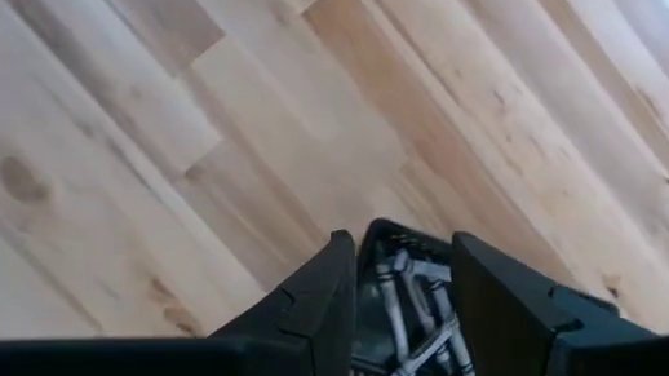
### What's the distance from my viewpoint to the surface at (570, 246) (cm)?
The depth is 28.1 centimeters.

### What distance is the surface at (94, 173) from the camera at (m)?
Roughly 0.271 meters.

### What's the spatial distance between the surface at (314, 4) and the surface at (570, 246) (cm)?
Close to 24.0 centimeters.

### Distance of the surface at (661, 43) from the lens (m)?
The surface at (661, 43) sits about 0.277 meters away.

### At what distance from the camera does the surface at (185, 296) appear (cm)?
The depth is 27.5 centimeters.

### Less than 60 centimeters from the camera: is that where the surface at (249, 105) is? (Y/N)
Y.

